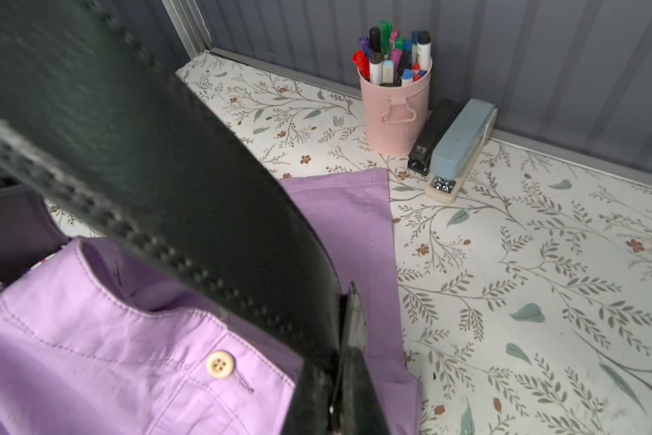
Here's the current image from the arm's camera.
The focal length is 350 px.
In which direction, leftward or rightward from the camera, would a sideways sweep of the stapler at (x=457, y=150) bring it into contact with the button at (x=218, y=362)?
Leftward.
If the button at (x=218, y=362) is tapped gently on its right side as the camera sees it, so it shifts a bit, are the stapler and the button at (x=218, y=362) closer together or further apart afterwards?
Further apart.
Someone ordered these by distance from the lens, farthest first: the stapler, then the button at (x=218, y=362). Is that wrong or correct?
Correct.
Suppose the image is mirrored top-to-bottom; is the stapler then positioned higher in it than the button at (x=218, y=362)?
No.
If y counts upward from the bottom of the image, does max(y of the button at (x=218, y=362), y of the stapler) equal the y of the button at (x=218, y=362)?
No.
